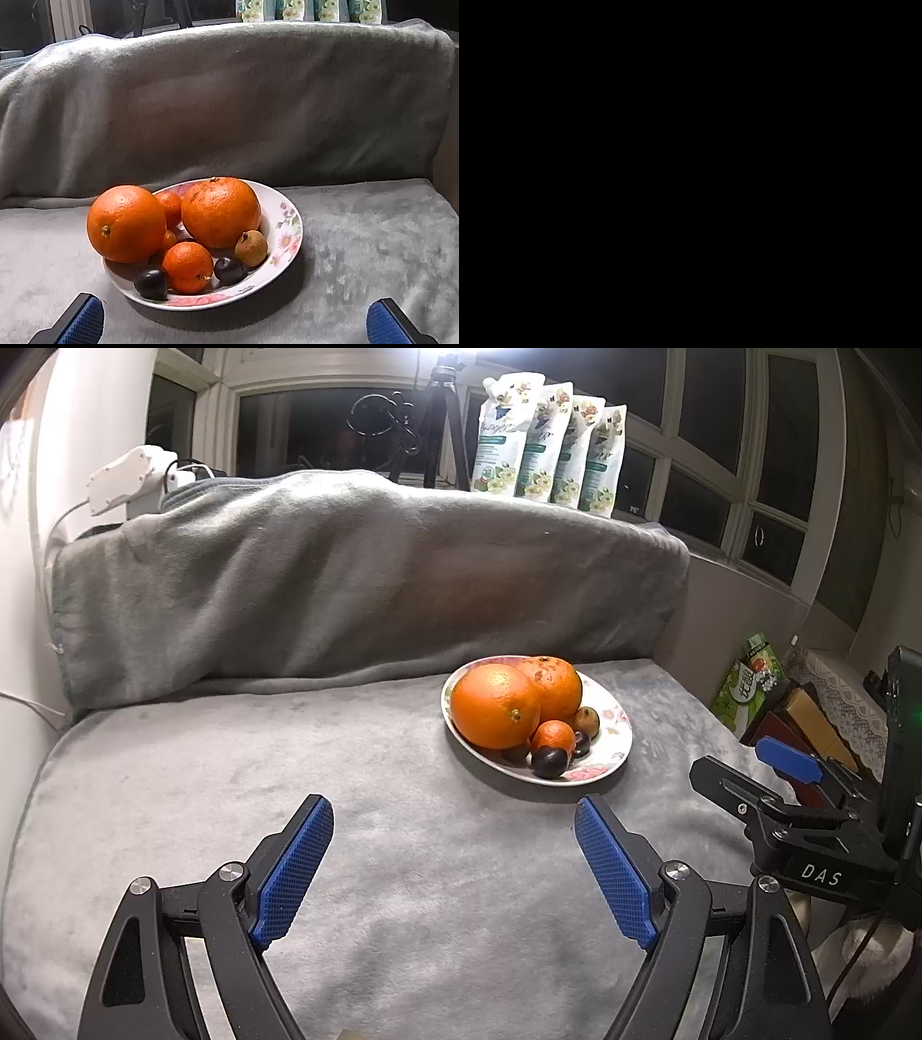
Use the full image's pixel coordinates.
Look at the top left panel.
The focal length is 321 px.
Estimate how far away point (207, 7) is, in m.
1.469
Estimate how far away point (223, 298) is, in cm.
21.4
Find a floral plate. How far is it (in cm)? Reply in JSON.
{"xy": [291, 244], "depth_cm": 25.6}
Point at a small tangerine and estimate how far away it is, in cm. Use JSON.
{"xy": [187, 267], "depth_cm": 23.8}
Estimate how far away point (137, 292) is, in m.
0.228
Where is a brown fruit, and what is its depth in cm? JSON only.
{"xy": [250, 247], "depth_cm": 25.6}
